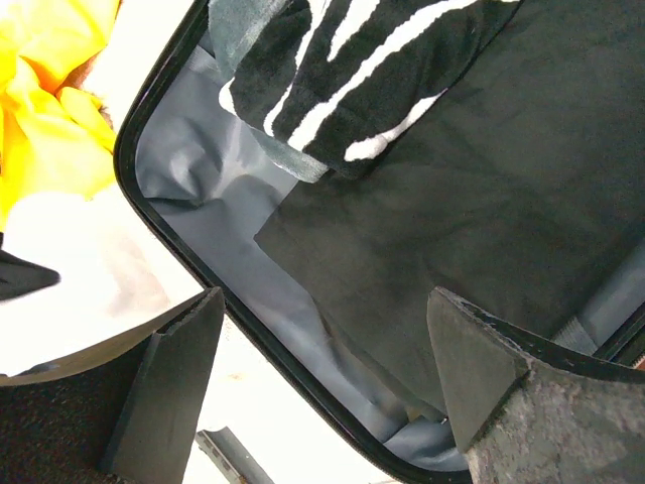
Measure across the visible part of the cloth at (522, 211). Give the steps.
True size ≈ 16.9 cm
Endpoints: (435, 103), (590, 296)
Size in the image = √((590 - 435)² + (296 - 103)²) = 248 px
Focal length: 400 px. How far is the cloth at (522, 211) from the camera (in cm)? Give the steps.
Distance = focal length × true size / size in the image = 400 × 16.9 / 248 = 27.3 cm
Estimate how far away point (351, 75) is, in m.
0.274
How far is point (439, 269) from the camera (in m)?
0.256
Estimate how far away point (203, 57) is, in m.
0.364
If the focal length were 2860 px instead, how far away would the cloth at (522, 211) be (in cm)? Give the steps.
Distance = focal length × true size / size in the image = 2860 × 16.9 / 248 = 194.9 cm
